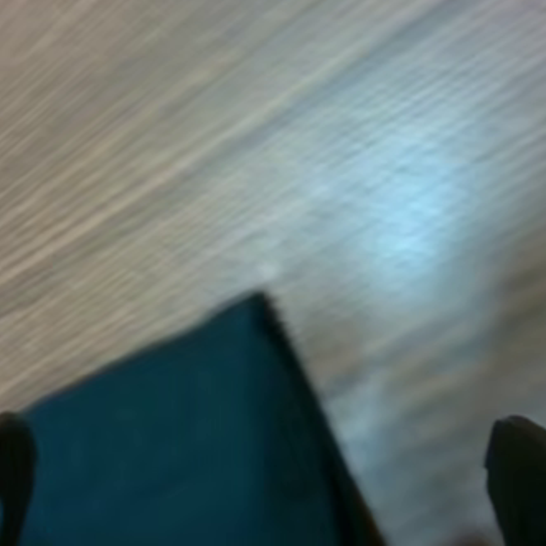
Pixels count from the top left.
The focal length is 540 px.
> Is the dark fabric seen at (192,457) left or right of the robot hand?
Left.
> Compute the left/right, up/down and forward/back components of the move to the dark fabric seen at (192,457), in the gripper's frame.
Left: 1.0 in, then down: 3.3 in, then forward: 3.1 in.
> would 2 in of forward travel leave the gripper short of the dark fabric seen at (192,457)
Yes.
